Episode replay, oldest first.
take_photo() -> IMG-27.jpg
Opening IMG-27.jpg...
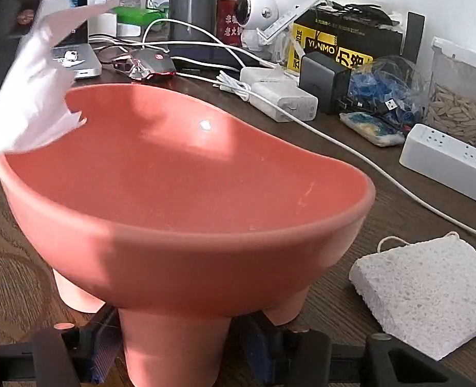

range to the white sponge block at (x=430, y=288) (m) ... 0.187
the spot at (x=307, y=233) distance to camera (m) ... 0.083
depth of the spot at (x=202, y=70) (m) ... 0.528
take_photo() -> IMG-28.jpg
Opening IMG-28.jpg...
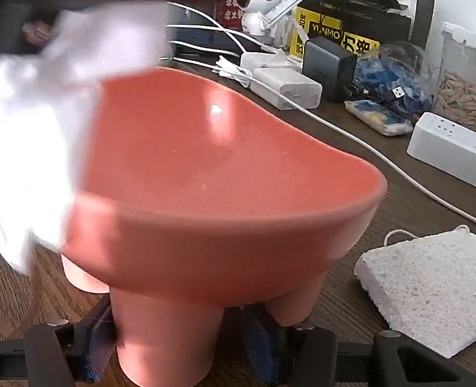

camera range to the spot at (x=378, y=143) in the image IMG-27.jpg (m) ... 0.366
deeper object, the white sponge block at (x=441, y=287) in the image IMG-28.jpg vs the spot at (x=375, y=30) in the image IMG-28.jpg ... spot at (x=375, y=30) in the image IMG-28.jpg
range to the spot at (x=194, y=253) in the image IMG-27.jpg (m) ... 0.075
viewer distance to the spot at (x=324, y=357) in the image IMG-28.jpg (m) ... 0.085
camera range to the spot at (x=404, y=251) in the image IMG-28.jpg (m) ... 0.202
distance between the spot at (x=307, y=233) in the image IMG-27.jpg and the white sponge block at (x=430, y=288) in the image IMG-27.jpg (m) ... 0.144
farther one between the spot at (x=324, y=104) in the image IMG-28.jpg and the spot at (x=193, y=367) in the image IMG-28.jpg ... spot at (x=324, y=104) in the image IMG-28.jpg
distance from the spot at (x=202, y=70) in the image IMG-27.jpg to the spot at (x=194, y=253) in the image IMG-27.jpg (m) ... 0.493
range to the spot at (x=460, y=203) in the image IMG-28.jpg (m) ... 0.284
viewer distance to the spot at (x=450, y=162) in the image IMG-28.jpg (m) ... 0.318
